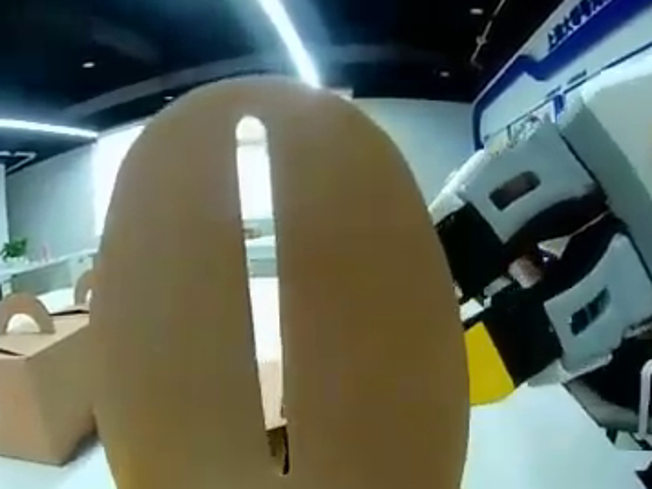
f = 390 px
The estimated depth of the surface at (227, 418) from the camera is 0.07 m.
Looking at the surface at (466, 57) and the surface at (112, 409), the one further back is the surface at (466, 57).
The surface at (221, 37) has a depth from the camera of 3.10 m.
